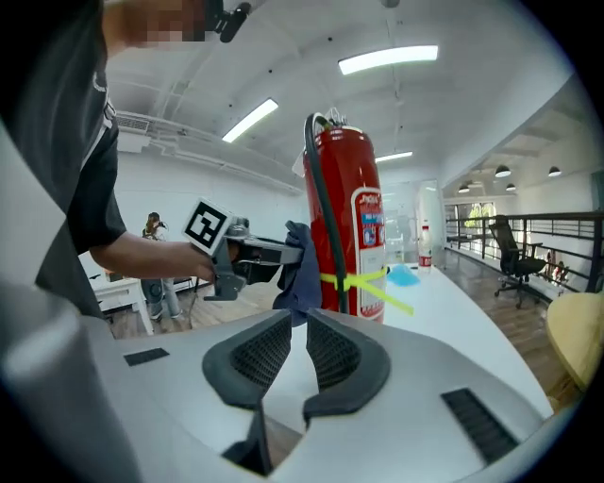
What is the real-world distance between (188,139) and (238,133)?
1238 mm

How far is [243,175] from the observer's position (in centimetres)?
378.9

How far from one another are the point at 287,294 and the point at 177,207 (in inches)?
137.12

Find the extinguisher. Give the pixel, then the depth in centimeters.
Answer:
(354,217), 18.7 centimeters

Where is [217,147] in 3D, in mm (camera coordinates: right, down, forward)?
(-1990, -2200, 2808)

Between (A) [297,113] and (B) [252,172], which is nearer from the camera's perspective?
(A) [297,113]

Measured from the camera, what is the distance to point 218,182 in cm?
322.1

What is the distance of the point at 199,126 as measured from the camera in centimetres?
233.7

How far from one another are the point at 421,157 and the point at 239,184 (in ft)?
19.960

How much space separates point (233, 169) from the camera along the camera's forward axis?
3.327m

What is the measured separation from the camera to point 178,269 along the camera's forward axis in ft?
0.628

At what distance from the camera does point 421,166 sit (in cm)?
372.7

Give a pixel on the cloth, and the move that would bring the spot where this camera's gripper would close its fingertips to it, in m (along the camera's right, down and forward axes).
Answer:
[299,267], offset (0.006, -0.007, 0.121)

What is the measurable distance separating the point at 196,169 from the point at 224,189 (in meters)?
0.847

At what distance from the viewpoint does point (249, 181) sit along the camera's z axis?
4.044 m

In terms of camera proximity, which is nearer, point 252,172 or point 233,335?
point 233,335

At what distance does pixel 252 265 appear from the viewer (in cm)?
23.2

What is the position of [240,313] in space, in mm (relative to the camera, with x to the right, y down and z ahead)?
(-851, 1063, 1802)

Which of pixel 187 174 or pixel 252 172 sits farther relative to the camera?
pixel 252 172
